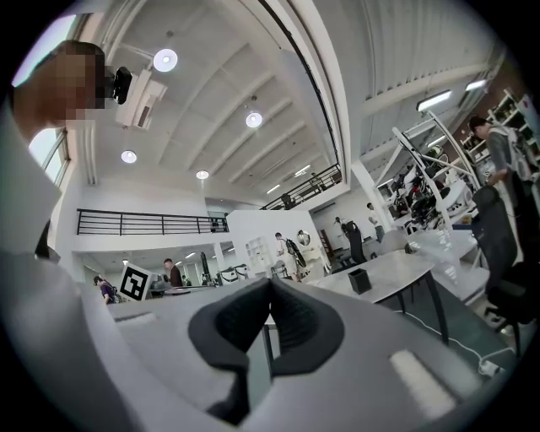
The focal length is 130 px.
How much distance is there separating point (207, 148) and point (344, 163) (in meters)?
5.913

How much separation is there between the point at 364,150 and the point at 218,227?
683.9 centimetres

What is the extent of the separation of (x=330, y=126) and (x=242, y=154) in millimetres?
4888

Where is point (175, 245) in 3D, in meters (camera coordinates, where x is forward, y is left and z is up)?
(4.155, 3.616, -1.132)

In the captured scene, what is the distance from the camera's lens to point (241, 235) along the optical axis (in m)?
5.855

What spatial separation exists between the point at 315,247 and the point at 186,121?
22.199 feet

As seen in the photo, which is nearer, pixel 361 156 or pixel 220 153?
pixel 361 156

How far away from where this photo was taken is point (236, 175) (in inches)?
305.18

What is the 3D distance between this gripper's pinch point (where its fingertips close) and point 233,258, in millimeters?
7053

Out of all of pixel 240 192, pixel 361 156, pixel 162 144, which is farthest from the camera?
pixel 240 192

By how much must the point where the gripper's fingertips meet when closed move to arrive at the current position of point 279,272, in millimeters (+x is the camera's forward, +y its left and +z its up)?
(4482, -360, -2133)

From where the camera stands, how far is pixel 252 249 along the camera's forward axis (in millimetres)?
5361

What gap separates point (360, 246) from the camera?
1.590 metres

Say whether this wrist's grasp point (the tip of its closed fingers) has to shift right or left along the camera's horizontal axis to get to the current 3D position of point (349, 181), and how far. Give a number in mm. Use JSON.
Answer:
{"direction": "right", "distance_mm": 2915}

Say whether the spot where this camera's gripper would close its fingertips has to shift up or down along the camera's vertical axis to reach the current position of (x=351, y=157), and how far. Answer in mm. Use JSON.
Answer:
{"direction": "up", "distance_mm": 1368}

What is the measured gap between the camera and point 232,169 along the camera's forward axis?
7.350 m

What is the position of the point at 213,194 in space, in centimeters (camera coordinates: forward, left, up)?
(686.3, 322.8, 120.7)

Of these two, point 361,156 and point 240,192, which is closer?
point 361,156

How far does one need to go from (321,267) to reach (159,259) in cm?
657.9

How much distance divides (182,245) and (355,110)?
6.160 m

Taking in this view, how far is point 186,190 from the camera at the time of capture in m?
5.531

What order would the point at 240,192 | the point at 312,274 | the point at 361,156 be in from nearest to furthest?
the point at 312,274 < the point at 361,156 < the point at 240,192

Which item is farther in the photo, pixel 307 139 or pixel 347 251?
pixel 307 139

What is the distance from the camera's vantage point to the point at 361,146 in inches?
101.72

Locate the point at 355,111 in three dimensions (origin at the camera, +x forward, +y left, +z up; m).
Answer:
(1.275, -1.186, 1.446)

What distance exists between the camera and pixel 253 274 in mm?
4947

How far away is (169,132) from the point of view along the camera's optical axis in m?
3.647
